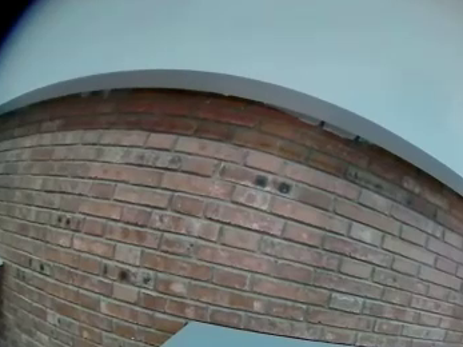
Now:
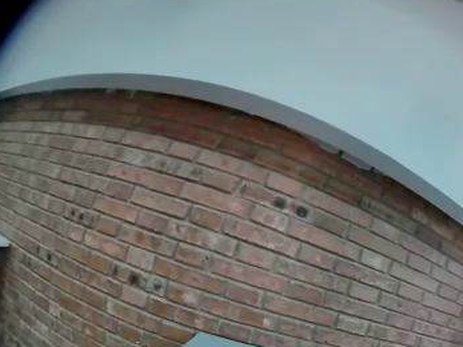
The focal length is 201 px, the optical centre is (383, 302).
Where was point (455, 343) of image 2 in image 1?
[456, 318]
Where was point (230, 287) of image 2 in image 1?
[217, 273]
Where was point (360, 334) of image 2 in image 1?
[355, 312]
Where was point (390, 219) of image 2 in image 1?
[379, 189]
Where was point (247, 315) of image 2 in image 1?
[237, 300]
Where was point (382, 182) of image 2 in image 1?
[368, 150]
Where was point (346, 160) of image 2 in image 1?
[328, 131]
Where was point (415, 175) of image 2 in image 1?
[402, 140]
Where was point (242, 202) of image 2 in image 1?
[222, 184]
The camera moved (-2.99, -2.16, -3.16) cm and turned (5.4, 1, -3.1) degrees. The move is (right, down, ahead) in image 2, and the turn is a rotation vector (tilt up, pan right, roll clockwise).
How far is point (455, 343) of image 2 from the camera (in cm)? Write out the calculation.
In image 1: (456, 318)
Lens distortion: small
Corrected for the turn = (456, 318) rotated by (-5.4, -1, 3.1) degrees = (451, 341)
Shift in x = 451 − 455 = -4 px, too small to triangulate
Depth ≈ 91.2 cm
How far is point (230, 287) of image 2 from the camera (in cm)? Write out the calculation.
In image 1: (217, 273)
Lens distortion: too large to triangulate
Depth ≈ 50.7 cm
